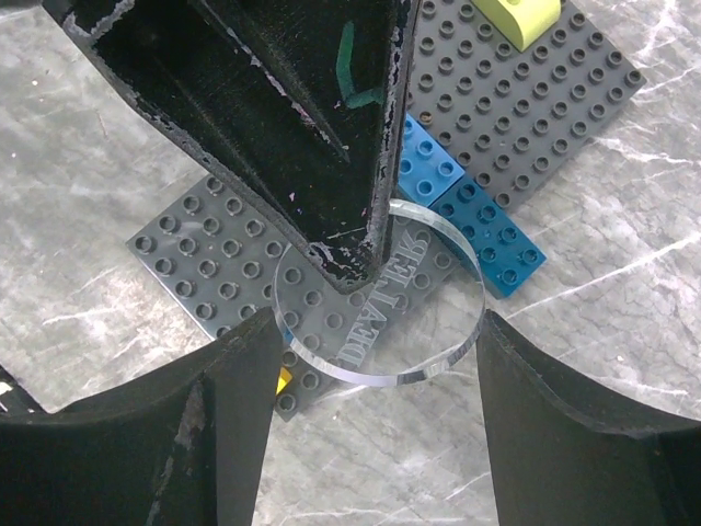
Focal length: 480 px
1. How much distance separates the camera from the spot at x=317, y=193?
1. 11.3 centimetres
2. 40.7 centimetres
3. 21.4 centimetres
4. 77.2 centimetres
1. 11.3 centimetres
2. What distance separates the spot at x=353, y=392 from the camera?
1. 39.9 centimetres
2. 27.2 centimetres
2. 27.2 centimetres
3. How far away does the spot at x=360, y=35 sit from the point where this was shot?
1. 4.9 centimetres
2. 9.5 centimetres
2. 9.5 centimetres
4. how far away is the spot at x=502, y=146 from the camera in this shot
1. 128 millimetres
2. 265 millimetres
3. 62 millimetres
2. 265 millimetres
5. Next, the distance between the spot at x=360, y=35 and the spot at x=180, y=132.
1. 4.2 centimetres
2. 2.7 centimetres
1. 4.2 centimetres
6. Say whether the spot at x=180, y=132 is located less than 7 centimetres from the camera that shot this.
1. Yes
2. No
2. No
